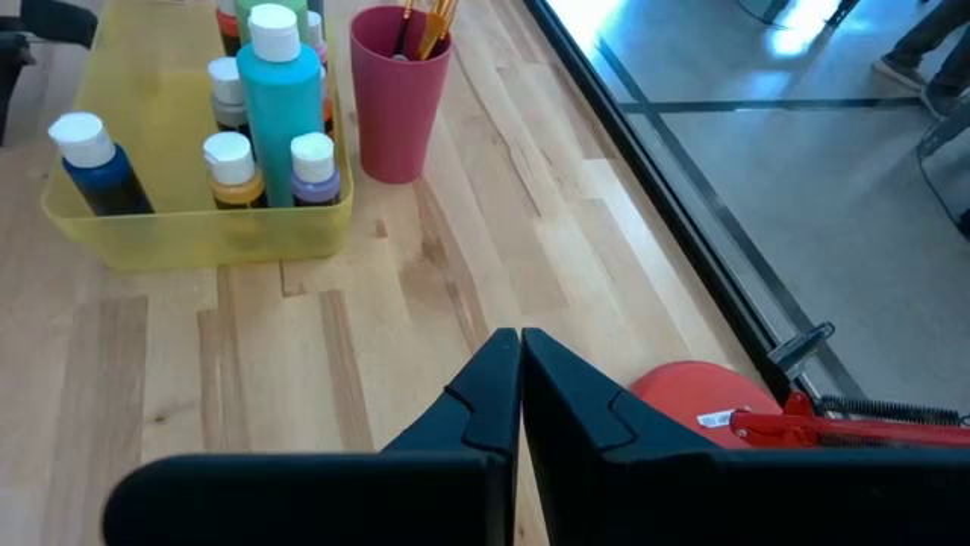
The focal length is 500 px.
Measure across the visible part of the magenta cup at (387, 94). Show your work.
Physical size ≈ 6.9 cm
Endpoints: (355, 94), (441, 94)
Size in pixels = 441 - 355 = 86 px
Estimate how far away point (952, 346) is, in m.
1.698
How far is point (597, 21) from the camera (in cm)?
249.4
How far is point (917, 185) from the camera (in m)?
2.223
